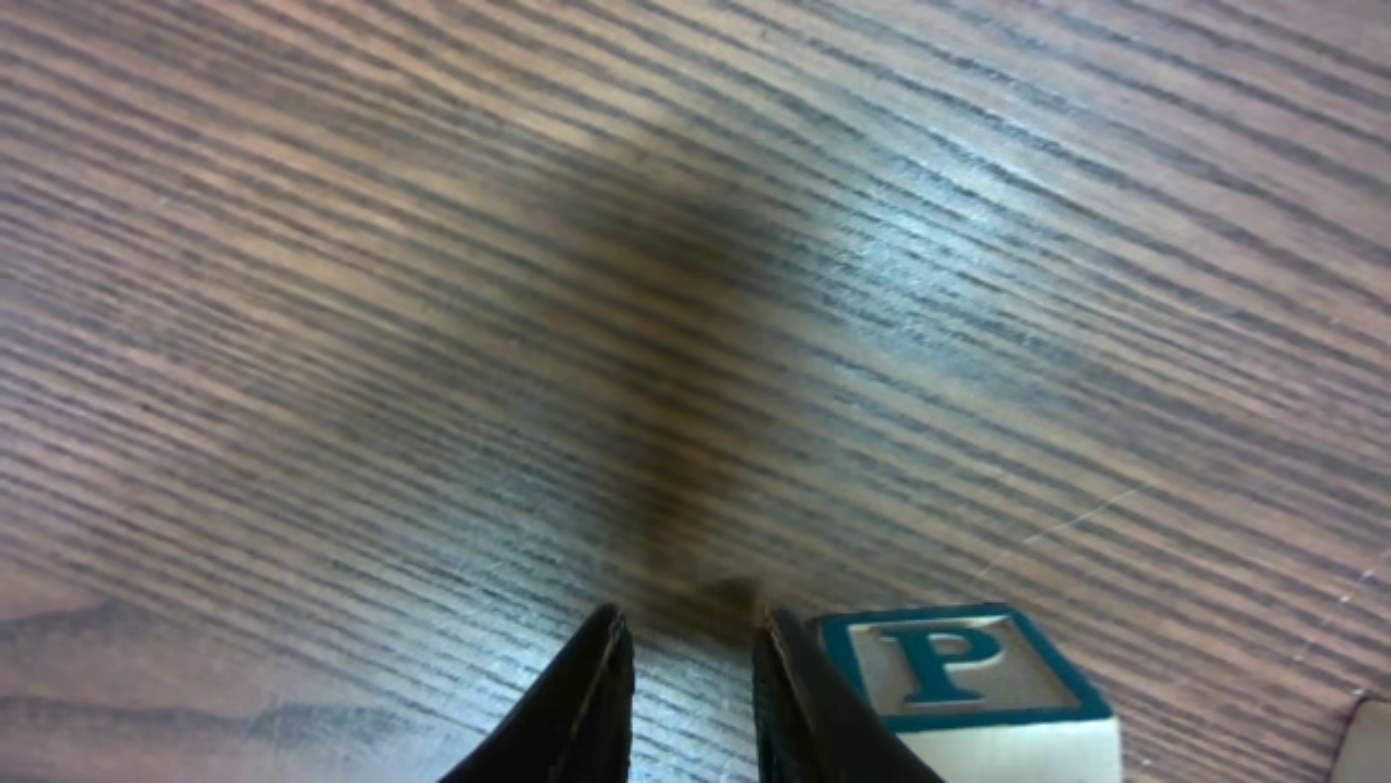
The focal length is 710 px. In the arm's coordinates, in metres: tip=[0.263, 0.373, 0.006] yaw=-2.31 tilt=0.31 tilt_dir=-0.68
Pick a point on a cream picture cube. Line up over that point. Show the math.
Cream picture cube: at (959, 670)
Spot straight below the gripper: (689, 607)
Offset right in the picture ≈ 0.035 m
Offset up in the picture ≈ -0.002 m
Picture right, in the arm's axes = (cos(yaw), sin(yaw)) = (cos(-2.31), sin(-2.31)) = (-0.674, -0.739)
Picture up, in the arm's axes = (-sin(yaw), cos(yaw)) = (0.739, -0.674)
Move = offset right × picture right + offset up × picture up = 0.035 × (-0.674, -0.739) + (-0.002) × (0.739, -0.674) = (-0.025, -0.025) m
New position = tip + move = (0.263, 0.373) + (-0.025, -0.025) = (0.238, 0.348) m
Distance to move = √((-0.025)² + (-0.025)²) = 0.035 m
Lined up before the move (within 0.02 m)? 0.035 ≥ 0.02, so no
